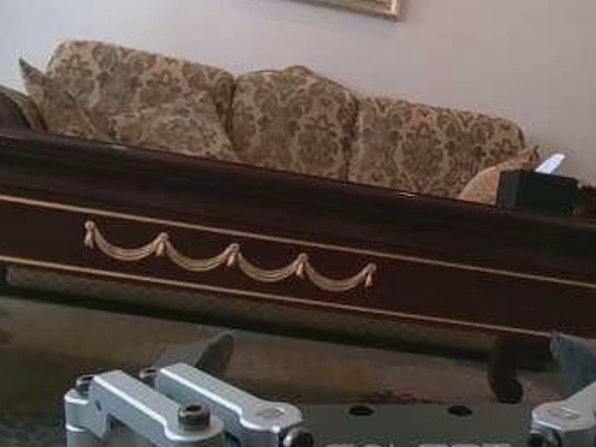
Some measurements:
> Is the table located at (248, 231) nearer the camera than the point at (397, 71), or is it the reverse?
the table located at (248, 231)
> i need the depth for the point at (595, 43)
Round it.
3.1m
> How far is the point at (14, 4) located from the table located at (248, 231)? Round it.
2.5m
